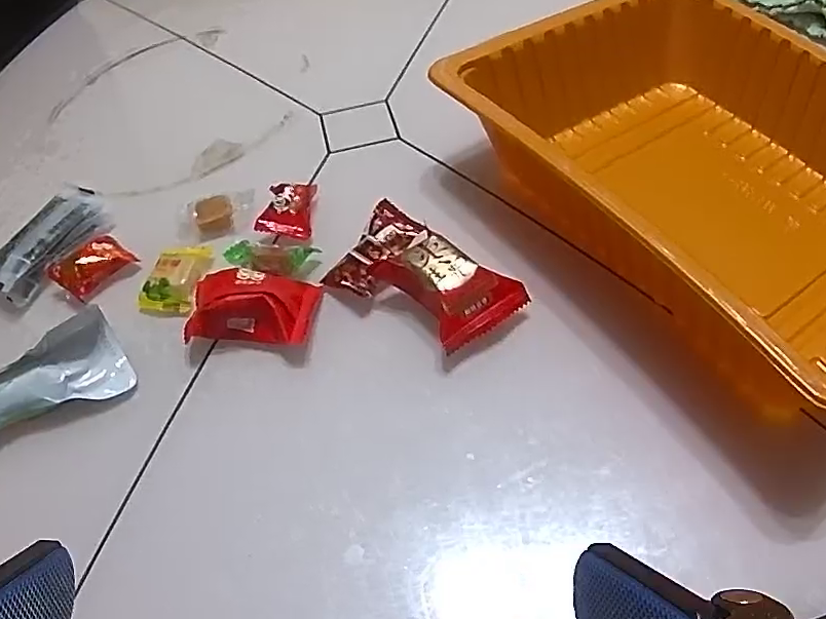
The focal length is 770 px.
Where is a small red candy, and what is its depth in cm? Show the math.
Position in the image: (235, 306)
Edges: (194, 303), (317, 309)
Apparent size = sqrt((317 - 194)**2 + (309 - 303)**2) = 123 px
Physical size ~ 6.1 cm
Distance from the camera = focal length * physical size / apparent size = 770 * 6.1 / 123 = 38.2 cm
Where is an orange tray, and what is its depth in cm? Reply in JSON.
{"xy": [800, 222], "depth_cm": 36.2}
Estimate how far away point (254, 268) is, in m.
0.395
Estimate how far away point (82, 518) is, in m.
0.346
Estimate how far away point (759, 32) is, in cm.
38.1
